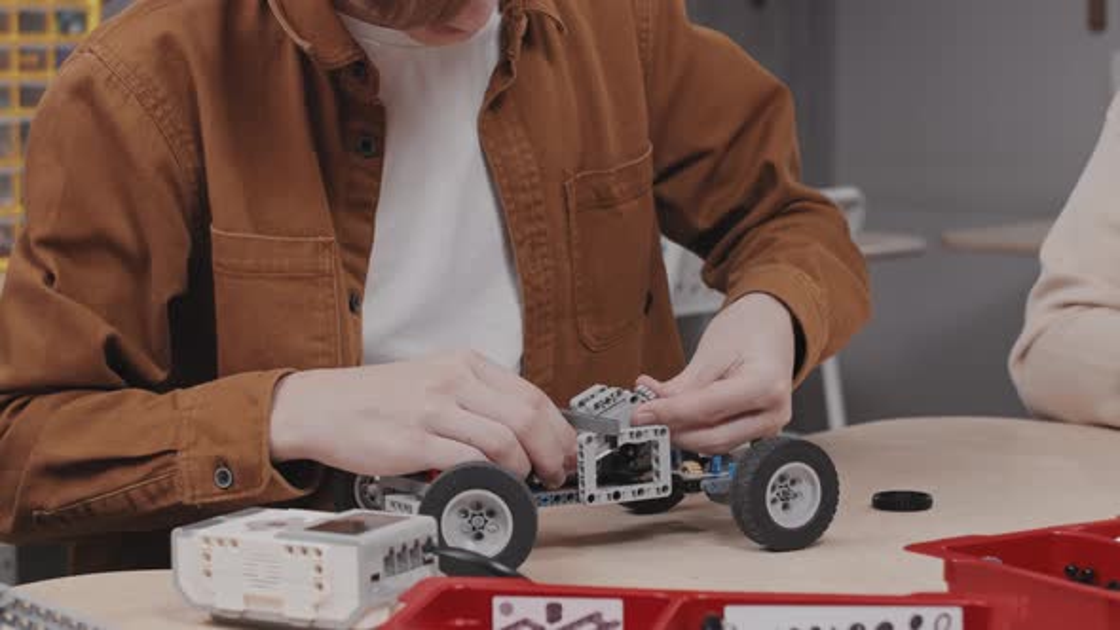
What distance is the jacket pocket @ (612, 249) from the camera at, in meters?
1.85
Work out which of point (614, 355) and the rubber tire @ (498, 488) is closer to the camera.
rubber tire @ (498, 488)
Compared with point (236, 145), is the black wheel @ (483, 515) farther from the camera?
nope
